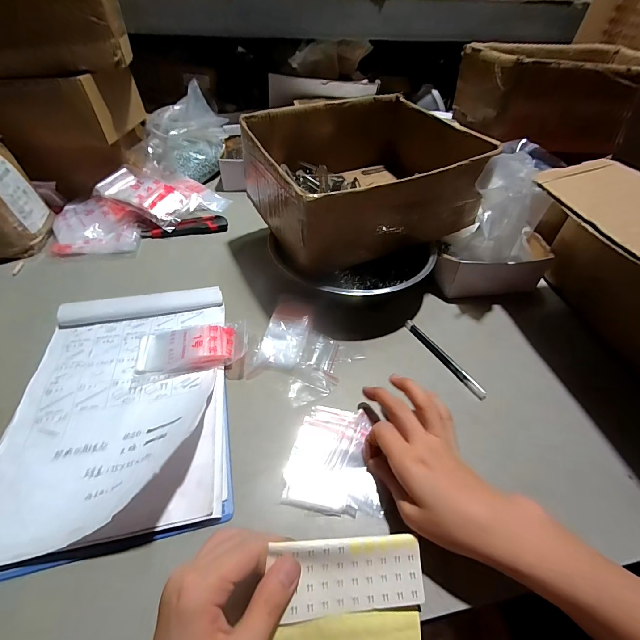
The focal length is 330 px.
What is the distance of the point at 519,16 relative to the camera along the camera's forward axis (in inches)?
30.81

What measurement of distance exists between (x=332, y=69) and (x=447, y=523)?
3.258 ft

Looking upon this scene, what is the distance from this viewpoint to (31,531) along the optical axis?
0.276 m

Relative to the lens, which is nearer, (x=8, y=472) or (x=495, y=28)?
(x=8, y=472)

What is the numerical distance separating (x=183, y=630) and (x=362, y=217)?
40.2 cm

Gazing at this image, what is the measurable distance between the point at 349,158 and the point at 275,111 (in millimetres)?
166

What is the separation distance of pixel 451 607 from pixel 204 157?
0.846 metres

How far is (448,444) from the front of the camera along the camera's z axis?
0.998 ft

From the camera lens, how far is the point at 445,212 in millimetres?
477

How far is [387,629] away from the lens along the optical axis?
249 mm

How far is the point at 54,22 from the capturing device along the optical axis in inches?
19.45

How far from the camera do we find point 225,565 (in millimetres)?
228

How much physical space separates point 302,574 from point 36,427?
311mm

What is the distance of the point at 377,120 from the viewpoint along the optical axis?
1.910ft

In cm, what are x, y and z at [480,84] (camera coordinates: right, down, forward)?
(30.2, -44.4, 62.0)

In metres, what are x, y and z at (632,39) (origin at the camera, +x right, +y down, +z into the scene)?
(0.626, -0.564, 0.659)

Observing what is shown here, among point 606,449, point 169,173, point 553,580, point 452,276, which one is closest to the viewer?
point 553,580

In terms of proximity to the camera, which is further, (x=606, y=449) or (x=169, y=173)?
(x=169, y=173)

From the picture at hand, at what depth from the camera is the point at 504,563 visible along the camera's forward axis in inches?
9.48

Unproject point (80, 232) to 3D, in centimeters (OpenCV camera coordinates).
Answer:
(-42.2, -15.5, 57.8)

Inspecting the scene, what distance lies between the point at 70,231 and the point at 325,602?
66.7 cm

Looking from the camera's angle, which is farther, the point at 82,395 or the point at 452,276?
the point at 452,276

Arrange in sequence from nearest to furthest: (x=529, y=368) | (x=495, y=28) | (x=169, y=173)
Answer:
(x=529, y=368)
(x=169, y=173)
(x=495, y=28)
